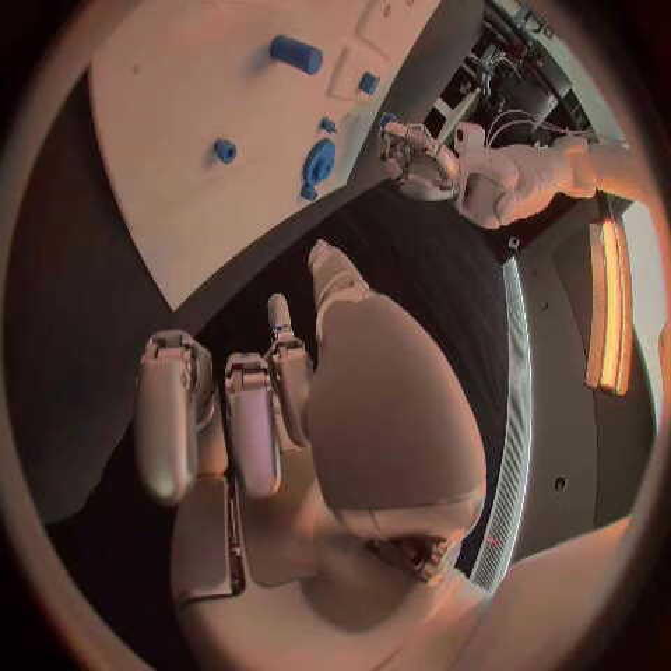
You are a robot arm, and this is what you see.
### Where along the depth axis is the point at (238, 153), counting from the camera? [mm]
120 mm.

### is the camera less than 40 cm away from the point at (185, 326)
Yep.

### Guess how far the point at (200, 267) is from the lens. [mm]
179 mm.

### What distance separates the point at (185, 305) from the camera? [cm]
20 cm.

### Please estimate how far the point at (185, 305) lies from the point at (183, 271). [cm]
6 cm.

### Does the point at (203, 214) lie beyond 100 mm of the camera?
Yep.

